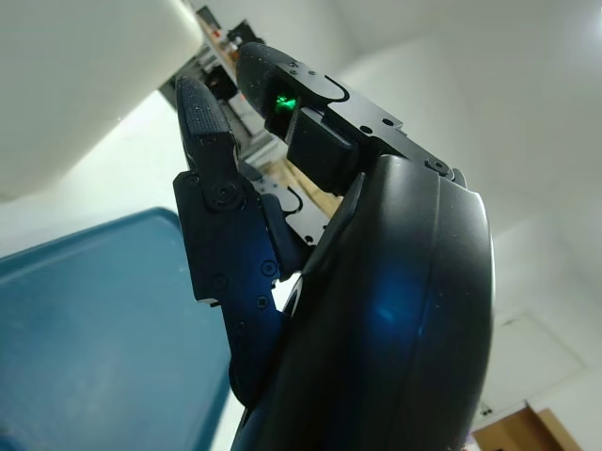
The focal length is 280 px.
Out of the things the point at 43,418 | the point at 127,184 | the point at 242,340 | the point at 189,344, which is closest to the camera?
the point at 242,340

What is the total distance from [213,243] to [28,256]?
0.164 m

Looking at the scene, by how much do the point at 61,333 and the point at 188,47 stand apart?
17.9 centimetres

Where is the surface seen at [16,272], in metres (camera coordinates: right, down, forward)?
(-0.156, 0.030, 0.157)

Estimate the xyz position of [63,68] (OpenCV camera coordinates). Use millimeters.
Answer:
(-114, -76, 139)

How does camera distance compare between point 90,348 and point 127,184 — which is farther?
point 127,184

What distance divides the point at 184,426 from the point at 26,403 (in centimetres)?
10.0

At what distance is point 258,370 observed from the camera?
68mm

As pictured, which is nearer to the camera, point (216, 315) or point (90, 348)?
point (90, 348)

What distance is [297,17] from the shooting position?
353.5cm

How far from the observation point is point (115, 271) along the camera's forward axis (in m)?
0.217

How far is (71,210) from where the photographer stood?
217mm

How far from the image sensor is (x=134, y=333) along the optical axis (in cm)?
20.3

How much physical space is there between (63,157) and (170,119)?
37.9 cm

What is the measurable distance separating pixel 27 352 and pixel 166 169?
293 mm

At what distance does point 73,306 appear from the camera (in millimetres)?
176

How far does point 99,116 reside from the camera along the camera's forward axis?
16.6 centimetres

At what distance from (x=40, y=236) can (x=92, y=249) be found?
0.033 metres

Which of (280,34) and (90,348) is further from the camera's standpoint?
(280,34)

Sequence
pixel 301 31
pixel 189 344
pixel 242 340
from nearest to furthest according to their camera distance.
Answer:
pixel 242 340, pixel 189 344, pixel 301 31

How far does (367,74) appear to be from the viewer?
3696 millimetres

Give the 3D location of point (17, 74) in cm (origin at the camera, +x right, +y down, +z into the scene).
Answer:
(-13.3, -7.1, 13.3)

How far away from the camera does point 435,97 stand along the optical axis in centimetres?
351.4
